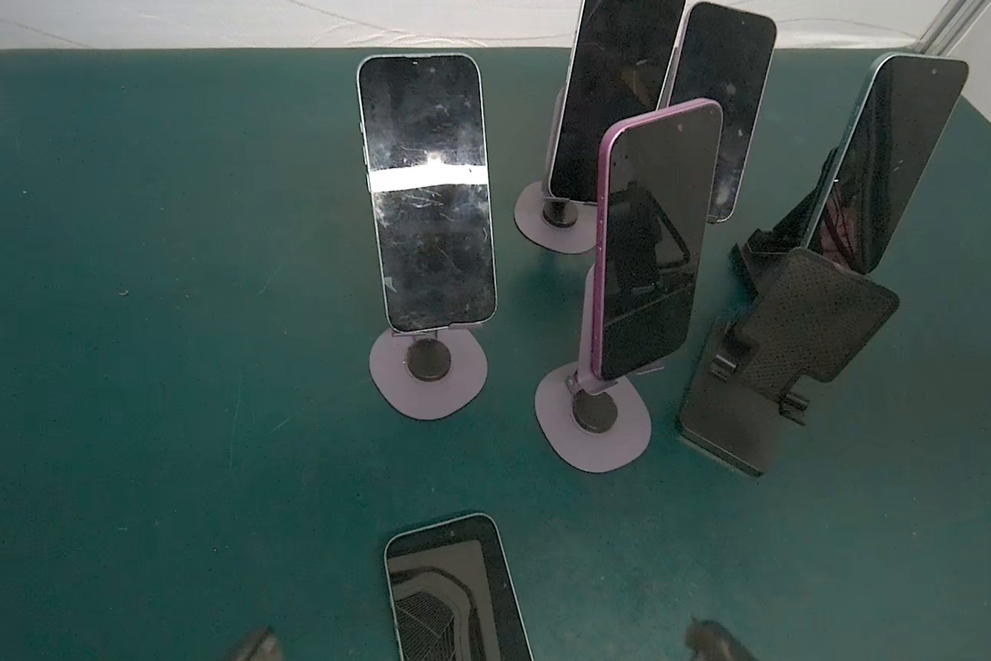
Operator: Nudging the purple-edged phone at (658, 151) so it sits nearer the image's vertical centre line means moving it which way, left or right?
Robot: Left.
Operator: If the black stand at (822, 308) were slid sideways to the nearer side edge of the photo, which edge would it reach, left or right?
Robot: Right.
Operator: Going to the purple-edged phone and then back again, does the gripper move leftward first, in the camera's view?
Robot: No.
